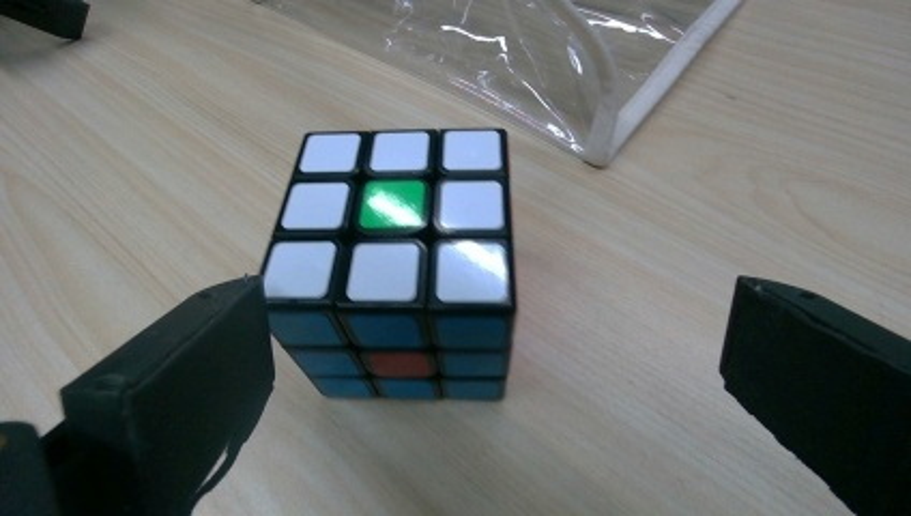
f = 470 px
- the puzzle cube at (392, 259) measured width (millimetres): 54
- distance camera to the puzzle cube at (392, 259) (millimetres): 102
